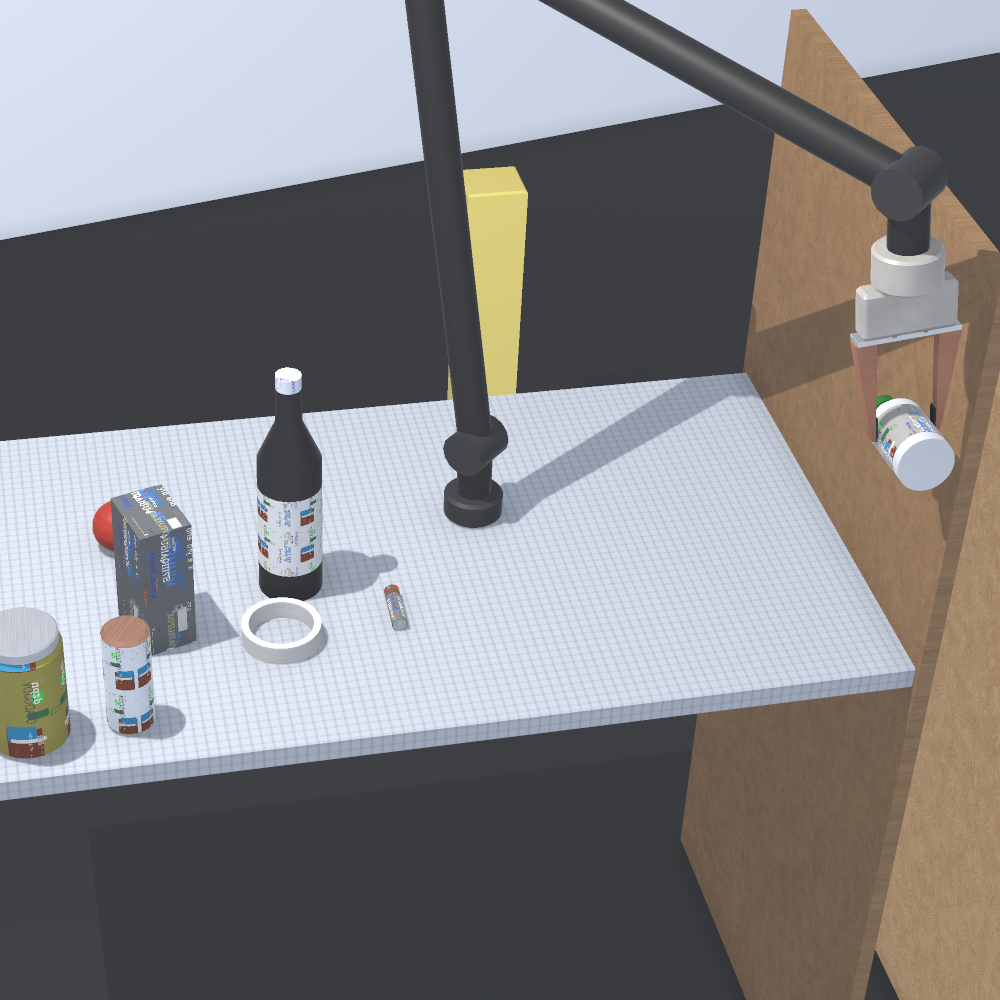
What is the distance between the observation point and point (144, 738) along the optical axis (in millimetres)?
2461

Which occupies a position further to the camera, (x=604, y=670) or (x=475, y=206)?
(x=475, y=206)

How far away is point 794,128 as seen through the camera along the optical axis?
2.249 m

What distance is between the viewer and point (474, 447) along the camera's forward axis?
271.9 centimetres

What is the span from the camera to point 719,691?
8.428 ft

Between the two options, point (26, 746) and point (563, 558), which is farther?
point (563, 558)

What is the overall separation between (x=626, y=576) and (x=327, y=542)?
0.372m

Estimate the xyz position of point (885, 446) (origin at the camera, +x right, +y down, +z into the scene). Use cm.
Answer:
(40.7, -5.7, 235.5)

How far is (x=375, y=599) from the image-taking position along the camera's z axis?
2674 millimetres

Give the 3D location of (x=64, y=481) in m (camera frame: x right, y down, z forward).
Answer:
(-0.554, -0.024, 2.834)

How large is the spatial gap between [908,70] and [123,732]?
4159 mm

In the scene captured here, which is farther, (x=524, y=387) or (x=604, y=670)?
(x=524, y=387)

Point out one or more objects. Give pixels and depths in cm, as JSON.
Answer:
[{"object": "bottle", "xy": [289, 499], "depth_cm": 256.9}]

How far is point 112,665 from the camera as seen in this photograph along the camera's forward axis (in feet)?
7.883

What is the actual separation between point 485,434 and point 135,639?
1.828ft

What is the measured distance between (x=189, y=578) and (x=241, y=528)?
0.803ft

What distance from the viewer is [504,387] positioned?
4.018 m

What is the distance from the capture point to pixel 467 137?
5.536 metres
